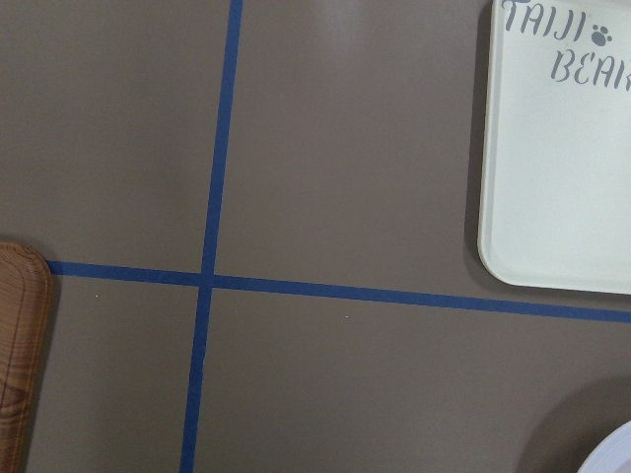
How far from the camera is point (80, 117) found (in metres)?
0.35

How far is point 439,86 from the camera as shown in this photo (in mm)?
386

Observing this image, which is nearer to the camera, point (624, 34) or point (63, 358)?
point (63, 358)

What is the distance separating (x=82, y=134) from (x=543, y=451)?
0.45 metres

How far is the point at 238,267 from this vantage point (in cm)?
35.8

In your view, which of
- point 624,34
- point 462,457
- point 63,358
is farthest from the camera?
point 624,34

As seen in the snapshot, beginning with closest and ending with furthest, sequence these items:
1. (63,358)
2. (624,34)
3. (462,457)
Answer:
(63,358) < (462,457) < (624,34)

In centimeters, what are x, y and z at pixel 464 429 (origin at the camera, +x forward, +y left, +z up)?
(37.3, -12.1, -15.5)

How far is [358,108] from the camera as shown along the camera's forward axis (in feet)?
1.24

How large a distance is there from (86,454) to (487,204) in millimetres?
367

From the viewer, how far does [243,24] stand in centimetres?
36.8

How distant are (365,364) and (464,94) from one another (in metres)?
0.24

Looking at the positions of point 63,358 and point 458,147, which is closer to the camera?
point 63,358

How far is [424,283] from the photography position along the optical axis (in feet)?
1.23

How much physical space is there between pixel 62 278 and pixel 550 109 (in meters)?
0.42

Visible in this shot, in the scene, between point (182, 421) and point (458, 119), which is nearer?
point (182, 421)

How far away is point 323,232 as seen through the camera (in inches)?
14.47

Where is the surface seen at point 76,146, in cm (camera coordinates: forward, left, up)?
(34.6, 18.1, 7.0)

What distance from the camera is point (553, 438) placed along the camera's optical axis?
383 mm

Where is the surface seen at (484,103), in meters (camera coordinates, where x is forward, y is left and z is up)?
(0.390, -0.143, 0.115)

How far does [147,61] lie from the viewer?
1.169 ft

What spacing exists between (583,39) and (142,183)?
0.40 metres

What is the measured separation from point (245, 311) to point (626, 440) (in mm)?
316
